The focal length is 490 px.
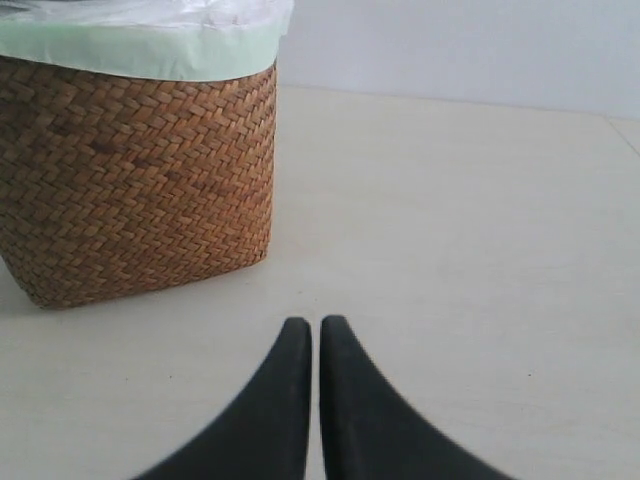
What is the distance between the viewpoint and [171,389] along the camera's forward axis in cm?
28.8

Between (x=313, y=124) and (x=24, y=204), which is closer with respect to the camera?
(x=24, y=204)

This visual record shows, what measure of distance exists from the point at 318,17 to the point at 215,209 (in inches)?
14.85

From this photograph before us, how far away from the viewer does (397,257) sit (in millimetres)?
398

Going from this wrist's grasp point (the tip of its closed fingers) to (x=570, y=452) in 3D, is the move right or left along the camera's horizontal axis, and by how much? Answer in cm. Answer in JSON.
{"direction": "right", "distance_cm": 14.0}

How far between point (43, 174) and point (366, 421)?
0.236 metres

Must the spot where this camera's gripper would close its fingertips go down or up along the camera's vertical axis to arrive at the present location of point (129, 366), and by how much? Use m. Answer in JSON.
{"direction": "down", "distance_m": 0.058}

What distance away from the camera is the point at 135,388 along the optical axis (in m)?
0.287

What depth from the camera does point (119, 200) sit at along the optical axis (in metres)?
0.274

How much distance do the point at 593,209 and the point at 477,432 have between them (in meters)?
0.288

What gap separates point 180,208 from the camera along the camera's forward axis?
0.971 ft

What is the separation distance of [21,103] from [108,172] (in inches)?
2.02

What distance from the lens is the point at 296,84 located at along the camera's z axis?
65.3cm

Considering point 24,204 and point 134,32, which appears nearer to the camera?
point 134,32

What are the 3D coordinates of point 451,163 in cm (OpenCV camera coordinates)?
(14.0, -5.6, 52.4)

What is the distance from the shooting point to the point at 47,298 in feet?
1.034

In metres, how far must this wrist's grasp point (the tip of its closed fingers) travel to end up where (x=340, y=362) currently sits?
0.029

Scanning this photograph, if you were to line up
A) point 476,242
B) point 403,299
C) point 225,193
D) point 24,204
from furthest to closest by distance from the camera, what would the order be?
point 476,242
point 403,299
point 225,193
point 24,204

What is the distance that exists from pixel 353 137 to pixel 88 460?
0.400 metres

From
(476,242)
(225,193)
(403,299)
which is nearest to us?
(225,193)

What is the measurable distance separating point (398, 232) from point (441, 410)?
16.6 centimetres

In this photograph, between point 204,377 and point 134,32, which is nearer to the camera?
point 134,32

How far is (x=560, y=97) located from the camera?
636 mm

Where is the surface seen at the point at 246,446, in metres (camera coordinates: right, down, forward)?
(-0.010, 0.030, 0.066)

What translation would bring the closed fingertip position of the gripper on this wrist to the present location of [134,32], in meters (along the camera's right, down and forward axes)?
(-0.077, -0.109, 0.089)

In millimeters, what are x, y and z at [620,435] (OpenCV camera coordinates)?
(173, 126, 287)

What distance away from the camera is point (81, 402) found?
27.7 centimetres
